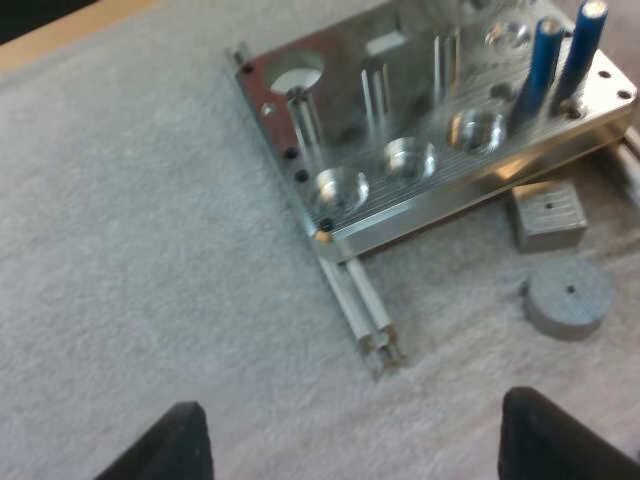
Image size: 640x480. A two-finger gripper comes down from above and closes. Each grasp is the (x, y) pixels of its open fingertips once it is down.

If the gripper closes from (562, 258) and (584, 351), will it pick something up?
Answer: Yes

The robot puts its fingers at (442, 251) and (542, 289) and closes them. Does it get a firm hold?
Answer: No

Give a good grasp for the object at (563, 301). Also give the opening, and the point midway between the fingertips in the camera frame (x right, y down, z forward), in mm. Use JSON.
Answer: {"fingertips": [[511, 281], [620, 326]], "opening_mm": 72, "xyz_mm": [153, 34, 405]}

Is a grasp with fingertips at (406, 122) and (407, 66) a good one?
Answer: No

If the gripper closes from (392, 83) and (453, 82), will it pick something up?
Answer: No

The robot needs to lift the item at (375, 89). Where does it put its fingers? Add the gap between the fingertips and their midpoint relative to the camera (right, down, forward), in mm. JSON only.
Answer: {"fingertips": [[355, 95], [398, 95]], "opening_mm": 30, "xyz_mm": [31, -109, 428]}

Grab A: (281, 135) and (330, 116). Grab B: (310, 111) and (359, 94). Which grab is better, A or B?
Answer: A

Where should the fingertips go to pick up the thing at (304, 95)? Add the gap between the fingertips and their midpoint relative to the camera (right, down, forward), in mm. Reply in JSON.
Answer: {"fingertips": [[279, 132], [332, 117]], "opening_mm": 39, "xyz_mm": [-19, -89, 428]}

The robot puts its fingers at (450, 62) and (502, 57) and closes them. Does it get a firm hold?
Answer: No

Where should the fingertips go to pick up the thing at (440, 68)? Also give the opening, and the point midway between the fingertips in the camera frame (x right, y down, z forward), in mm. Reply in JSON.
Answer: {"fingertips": [[420, 66], [472, 64]], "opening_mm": 36, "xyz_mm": [80, -132, 435]}

